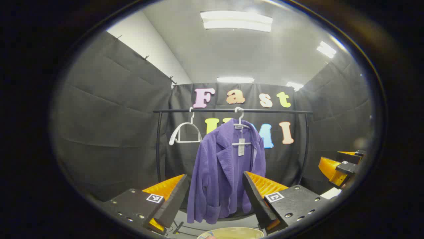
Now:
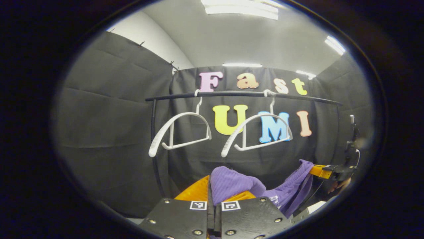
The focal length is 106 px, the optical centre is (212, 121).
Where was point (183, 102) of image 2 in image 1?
[180, 115]
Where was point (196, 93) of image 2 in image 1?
[190, 110]
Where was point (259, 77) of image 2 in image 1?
[246, 93]
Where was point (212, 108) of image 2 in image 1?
[204, 120]
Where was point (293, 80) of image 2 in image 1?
[278, 93]
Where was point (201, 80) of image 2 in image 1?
[196, 96]
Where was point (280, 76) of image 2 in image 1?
[265, 91]
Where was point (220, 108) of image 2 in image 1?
[211, 121]
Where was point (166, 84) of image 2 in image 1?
[166, 97]
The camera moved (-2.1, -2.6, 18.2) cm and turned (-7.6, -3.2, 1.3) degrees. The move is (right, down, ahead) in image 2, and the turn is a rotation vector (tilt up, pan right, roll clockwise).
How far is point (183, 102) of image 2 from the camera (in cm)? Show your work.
Same point in image 1: (180, 115)
Lens distortion: small
With the camera's turn undone = (180, 115) rotated by (7.6, 3.2, -1.3) degrees = (186, 102)
Shift in x = 186 - 183 = 3 px, too small to triangulate
Depth by eye ≈ 111.7 cm
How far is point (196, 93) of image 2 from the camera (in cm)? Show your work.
Same point in image 1: (190, 110)
Lens distortion: small
With the camera's turn undone = (190, 110) rotated by (7.6, 3.2, -1.3) degrees = (195, 96)
Shift in y = 96 - 93 = 3 px, too small to triangulate
Depth by eye ≈ 35.9 cm
